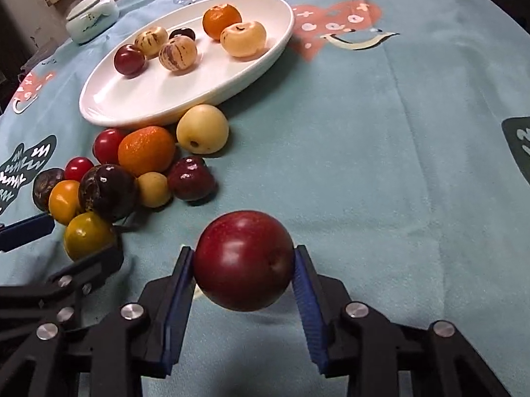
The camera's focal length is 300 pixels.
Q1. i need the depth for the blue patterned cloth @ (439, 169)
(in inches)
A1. 6.1 in.

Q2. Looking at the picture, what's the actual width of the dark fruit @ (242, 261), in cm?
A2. 3.8 cm.

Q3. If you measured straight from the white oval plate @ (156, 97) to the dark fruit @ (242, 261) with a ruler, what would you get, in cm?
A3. 24.3 cm.

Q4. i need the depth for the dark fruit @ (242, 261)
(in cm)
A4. 10.1 cm.

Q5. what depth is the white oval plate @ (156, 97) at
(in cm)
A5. 29.4 cm.

